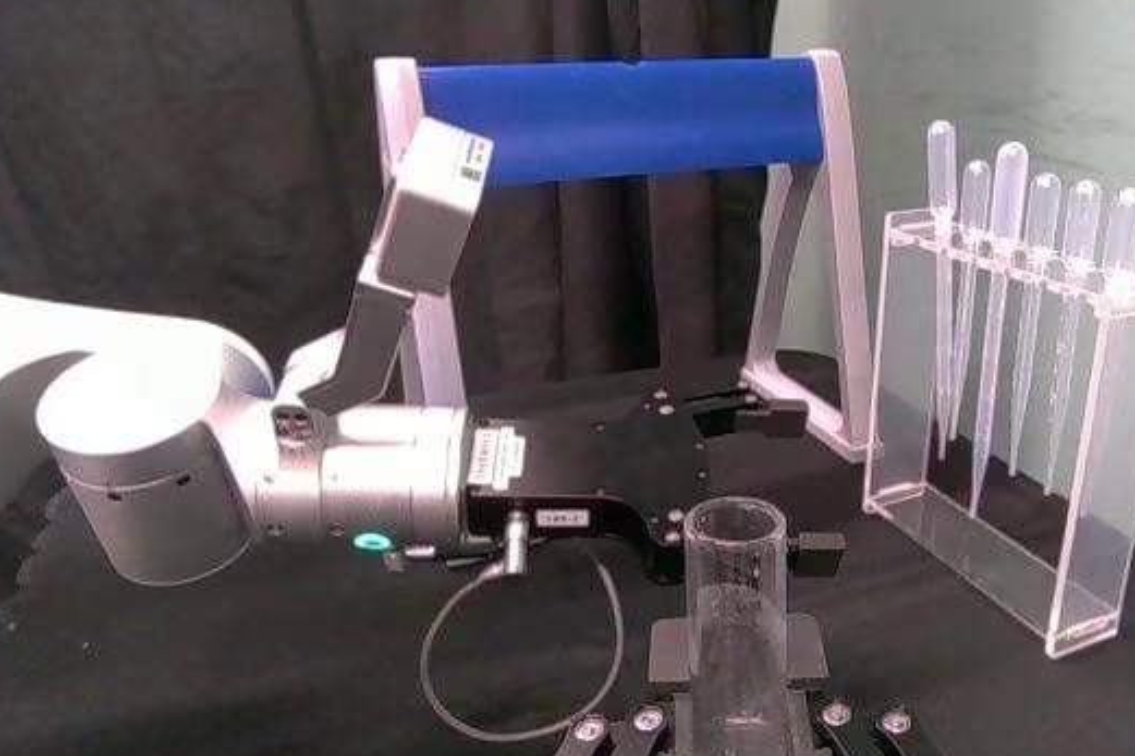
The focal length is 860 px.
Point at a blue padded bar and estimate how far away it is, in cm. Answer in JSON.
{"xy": [591, 120], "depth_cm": 51.7}
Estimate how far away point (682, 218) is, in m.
0.912
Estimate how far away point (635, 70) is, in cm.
52.7
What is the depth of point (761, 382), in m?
0.735
